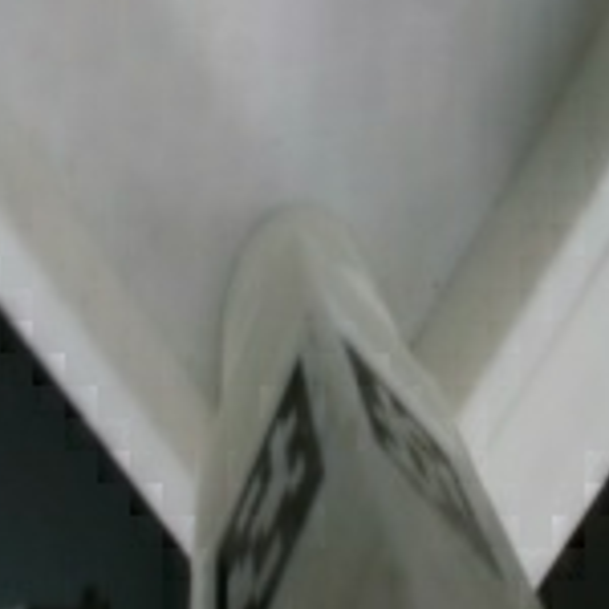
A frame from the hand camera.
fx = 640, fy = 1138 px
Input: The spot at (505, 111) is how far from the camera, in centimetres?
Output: About 13.4 centimetres from the camera.
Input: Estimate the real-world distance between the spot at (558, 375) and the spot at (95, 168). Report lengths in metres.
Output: Best guess: 0.090 metres.
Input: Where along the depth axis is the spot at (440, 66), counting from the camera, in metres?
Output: 0.131 metres from the camera.
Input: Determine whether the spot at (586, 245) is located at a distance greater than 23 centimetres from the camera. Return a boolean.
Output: False
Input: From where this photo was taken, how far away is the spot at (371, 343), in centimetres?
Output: Somewhere near 9.3 centimetres.
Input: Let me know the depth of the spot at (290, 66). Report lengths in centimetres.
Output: The camera is 12.7 centimetres from the spot at (290, 66).
